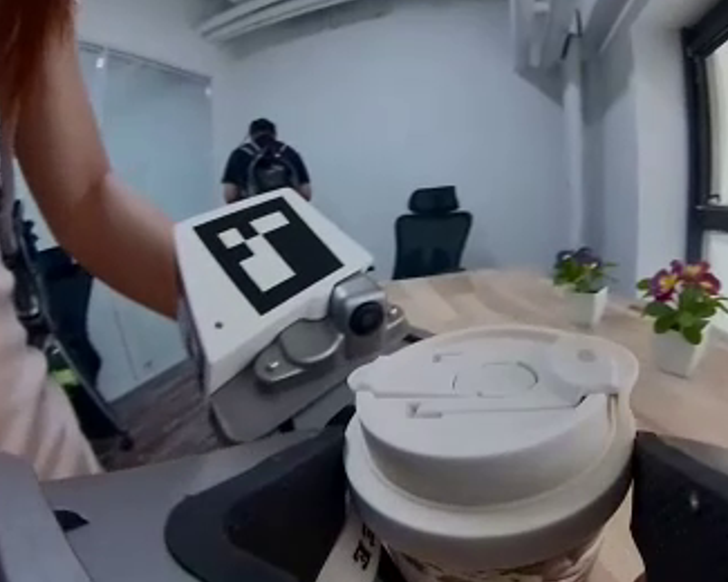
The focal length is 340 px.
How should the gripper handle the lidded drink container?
Grip its sides gently and keep it upright.

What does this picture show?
A cup with a white lid sits between dark gripper jaws in an office, with a second device bearing a black and white marker, a wooden table with potted flowers, and a person wearing a backpack in the background.

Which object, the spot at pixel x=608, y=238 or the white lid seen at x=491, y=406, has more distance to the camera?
The spot at pixel x=608, y=238.

